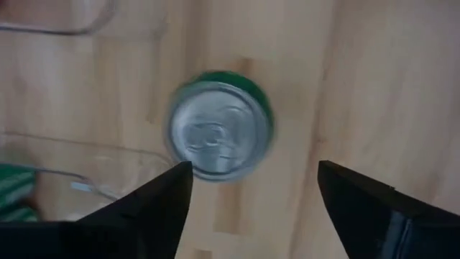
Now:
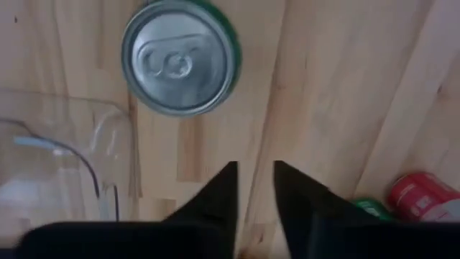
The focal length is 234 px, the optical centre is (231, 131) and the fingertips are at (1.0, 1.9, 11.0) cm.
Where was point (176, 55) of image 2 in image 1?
[213, 128]
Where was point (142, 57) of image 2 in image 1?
[182, 131]
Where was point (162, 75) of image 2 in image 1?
[200, 146]
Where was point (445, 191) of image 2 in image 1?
out of view
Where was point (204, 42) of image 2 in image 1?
[239, 115]
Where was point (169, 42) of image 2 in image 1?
[207, 116]
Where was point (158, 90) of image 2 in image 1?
[196, 159]
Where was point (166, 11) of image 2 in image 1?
[206, 90]
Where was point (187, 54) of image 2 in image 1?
[224, 126]
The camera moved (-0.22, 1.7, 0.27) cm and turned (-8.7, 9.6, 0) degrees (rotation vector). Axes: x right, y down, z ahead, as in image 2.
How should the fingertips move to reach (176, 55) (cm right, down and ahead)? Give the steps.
Match in image 1: (213, 128)
Lens distortion: small
Corrected for the turn = (213, 128) rotated by (8.7, -9.6, 0) degrees = (172, 91)
Parallax in y = 91 - 55 = 36 px
Pixels from centre = 91 - 131 = -40 px
Depth = (focal length * move down - pixels from centre * move ahead) / parallax = (234 * 1.7 - (-40) * 0.27) / 36 = (397.8 - (-10.8)) / 36 = 408.6 / 36 = 11.4 cm
Right of the camera = (x - centre x) * depth / focal length = (176 - 231) * 11.4 / 234 = -2.7 cm
Down from the camera = (y - centre y) * depth / focal length = (55 - 131) * 11.4 / 234 = -3.7 cm
From the fingertips = (right, down, depth) - fingertips = (-2.7, -3.7, 11.4) - (1.0, 1.9, 11.0) = (-3.7, -5.6, 0.4) cm
Would closing now pinch that exact spot? no
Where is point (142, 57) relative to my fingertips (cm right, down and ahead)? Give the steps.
Match in image 1: (182, 131)
Lens distortion: small
Corrected for the turn = (182, 131) rotated by (8.7, -9.6, 0) degrees = (138, 94)
Parallax in y = 94 - 57 = 37 px
Pixels from centre = 94 - 131 = -37 px
Depth = (focal length * move down - pixels from centre * move ahead) / parallax = (234 * 1.7 - (-37) * 0.27) / 37 = (397.8 - (-9.99)) / 37 = 407.79 / 37 = 11.0 cm
Right of the camera = (x - centre x) * depth / focal length = (142 - 231) * 11.0 / 234 = -4.2 cm
Down from the camera = (y - centre y) * depth / focal length = (57 - 131) * 11.0 / 234 = -3.5 cm
From the fingertips = (right, down, depth) - fingertips = (-4.2, -3.5, 11.0) - (1.0, 1.9, 11.0) = (-5.2, -5.4, 0.0) cm
Would closing now pinch that exact spot? no
